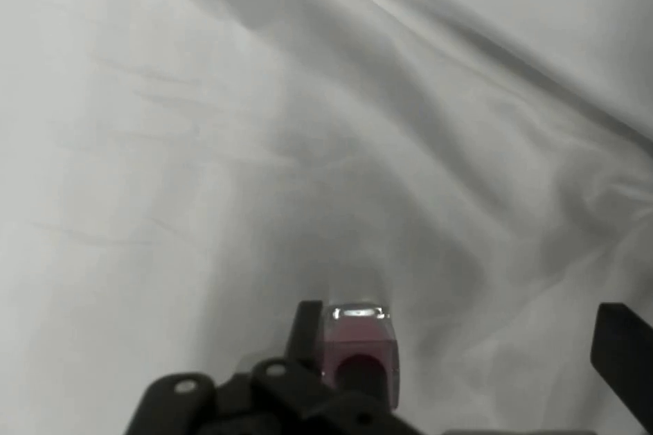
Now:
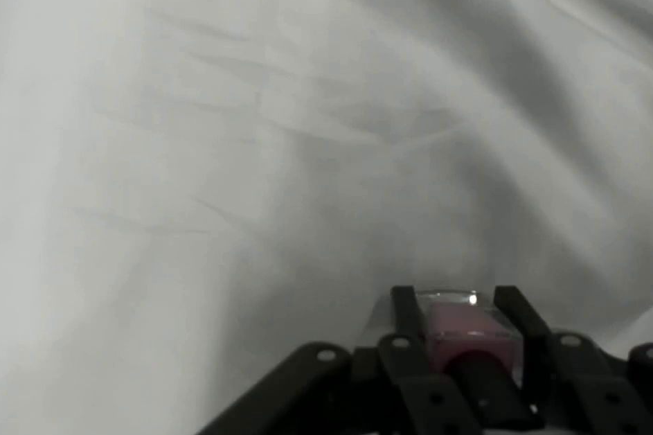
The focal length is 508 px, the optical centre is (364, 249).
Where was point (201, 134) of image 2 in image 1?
[150, 162]
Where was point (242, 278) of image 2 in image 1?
[188, 282]
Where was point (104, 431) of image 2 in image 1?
[73, 415]
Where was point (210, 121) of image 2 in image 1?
[156, 151]
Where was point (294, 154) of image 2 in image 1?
[229, 177]
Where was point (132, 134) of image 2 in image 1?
[91, 163]
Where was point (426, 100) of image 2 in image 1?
[337, 130]
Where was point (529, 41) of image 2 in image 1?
[422, 80]
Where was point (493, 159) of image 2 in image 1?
[395, 178]
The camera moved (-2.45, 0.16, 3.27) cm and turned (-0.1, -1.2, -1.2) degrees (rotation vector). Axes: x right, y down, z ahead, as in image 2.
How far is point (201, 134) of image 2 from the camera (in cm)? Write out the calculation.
Match in image 1: (150, 162)
Lens distortion: small
With the camera's turn undone = (150, 162) rotated by (0.1, 1.2, 1.2) degrees = (164, 158)
Shift in x = 164 - 201 = -37 px
Pixels from centre = 164 - 364 = -200 px
Depth = (focal length * move right - pixels from centre * move ahead) / shift = (508 * (-2.45) - (-200) * 3.27) / (-37) = (-1244.6 - (-654)) / (-37) = -590.6 / (-37) = 16.0 cm
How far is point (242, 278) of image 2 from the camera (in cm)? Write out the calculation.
Match in image 1: (188, 282)
Lens distortion: small
With the camera's turn undone = (188, 282) rotated by (0.1, 1.2, 1.2) degrees = (199, 277)
Shift in x = 199 - 242 = -43 px
Pixels from centre = 199 - 364 = -165 px
Depth = (focal length * move right - pixels from centre * move ahead) / shift = (508 * (-2.45) - (-165) * 3.27) / (-43) = (-1244.6 - (-539.55)) / (-43) = -705.05 / (-43) = 16.4 cm
